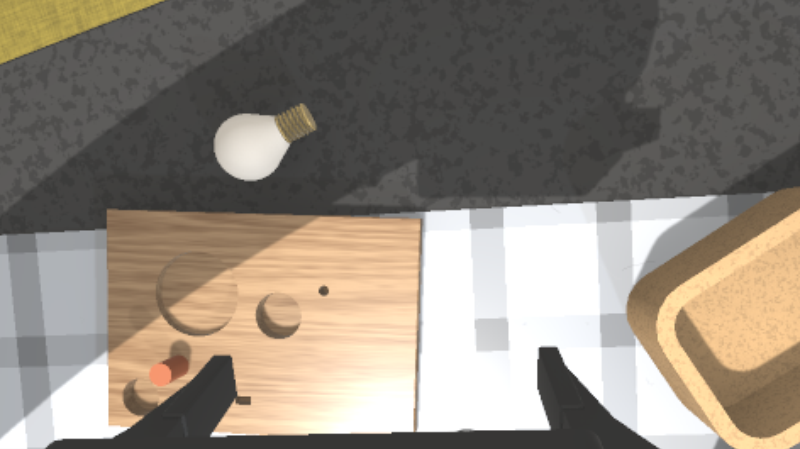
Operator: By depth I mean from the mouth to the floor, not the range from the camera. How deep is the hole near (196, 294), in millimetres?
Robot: 5
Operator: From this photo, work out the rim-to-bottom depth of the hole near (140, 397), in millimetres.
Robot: 9
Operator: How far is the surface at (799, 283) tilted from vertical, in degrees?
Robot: 90
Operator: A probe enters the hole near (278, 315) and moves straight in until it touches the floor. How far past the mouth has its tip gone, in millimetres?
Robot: 10
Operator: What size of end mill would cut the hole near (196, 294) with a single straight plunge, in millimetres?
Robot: 41
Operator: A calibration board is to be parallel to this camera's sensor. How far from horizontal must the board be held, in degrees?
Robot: 7
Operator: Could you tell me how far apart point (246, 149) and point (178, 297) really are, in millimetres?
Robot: 85
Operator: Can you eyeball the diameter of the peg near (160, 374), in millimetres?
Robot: 11
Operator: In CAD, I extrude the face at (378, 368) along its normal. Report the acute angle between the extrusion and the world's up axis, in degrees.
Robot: 0
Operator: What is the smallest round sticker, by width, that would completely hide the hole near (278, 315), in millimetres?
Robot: 22
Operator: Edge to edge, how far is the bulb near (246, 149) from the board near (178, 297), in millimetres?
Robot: 15
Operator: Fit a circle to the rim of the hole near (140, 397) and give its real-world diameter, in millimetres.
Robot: 19
